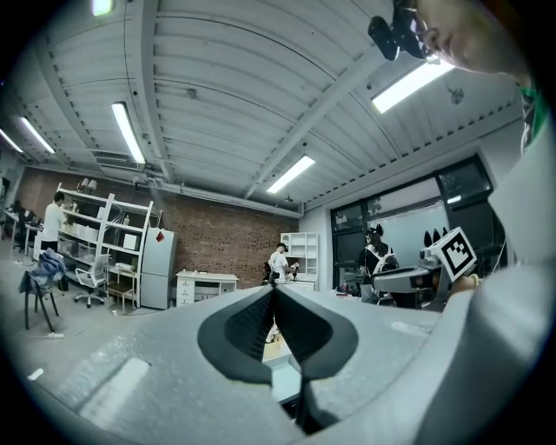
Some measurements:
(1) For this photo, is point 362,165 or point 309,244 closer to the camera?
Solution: point 362,165
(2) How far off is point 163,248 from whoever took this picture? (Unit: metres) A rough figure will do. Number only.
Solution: 2.0
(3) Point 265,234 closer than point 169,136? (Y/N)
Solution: N
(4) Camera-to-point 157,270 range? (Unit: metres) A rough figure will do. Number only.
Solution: 1.9
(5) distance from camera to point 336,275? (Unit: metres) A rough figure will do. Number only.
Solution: 3.2
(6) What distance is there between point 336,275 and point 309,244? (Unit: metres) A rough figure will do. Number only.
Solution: 1.1
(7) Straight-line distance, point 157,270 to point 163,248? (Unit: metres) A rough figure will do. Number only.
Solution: 0.4
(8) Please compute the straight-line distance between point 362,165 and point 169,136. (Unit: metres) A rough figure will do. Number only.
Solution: 3.5
